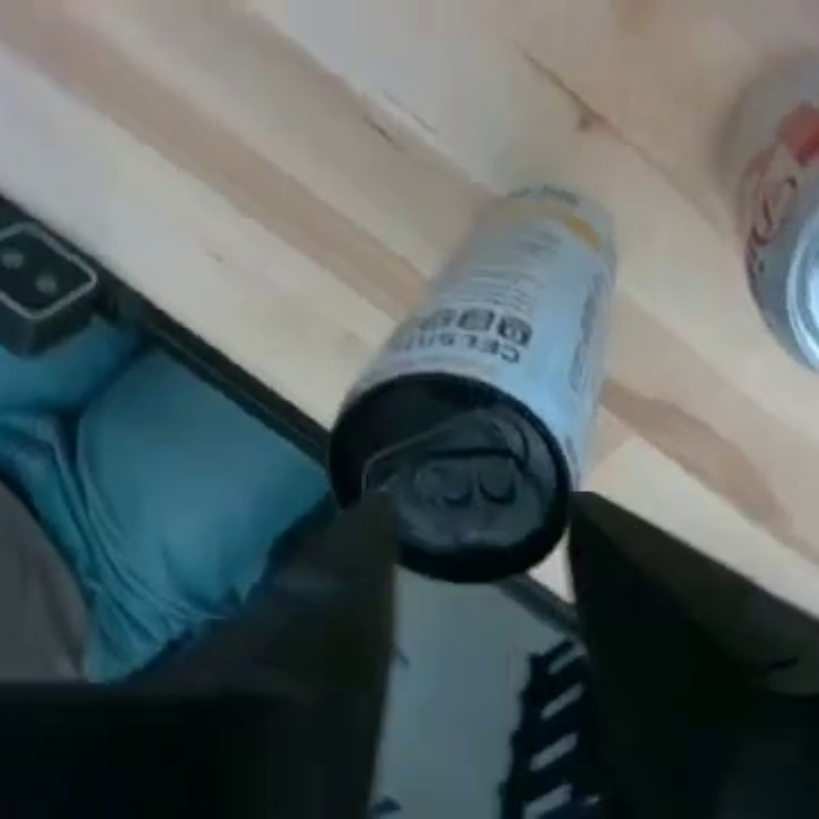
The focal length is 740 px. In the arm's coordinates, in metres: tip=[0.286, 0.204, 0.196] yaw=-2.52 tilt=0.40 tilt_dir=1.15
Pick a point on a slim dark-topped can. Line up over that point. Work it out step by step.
Slim dark-topped can: at (487, 390)
Spot straight below the gripper: (643, 186)
Gap right in the picture ≈ -0.013 m
Gap up in the picture ≈ -0.001 m
Picture right, in the arm's axes = (cos(yaw), sin(yaw)) = (cos(-2.52), sin(-2.52)) = (-0.813, -0.582)
Picture up, in the arm's axes = (-sin(yaw), cos(yaw)) = (0.582, -0.813)
Move = gap right × picture right + gap up × picture up = -0.013 × (-0.813, -0.582) + (-0.001) × (0.582, -0.813) = (0.010, 0.008) m
New position = tip + move = (0.286, 0.204) + (0.010, 0.008) = (0.296, 0.212) m
Length of the move = √(0.010² + 0.008²) = 0.013 m
Lined up to begin with (within 0.02 m)? 0.013 < 0.02, so yes
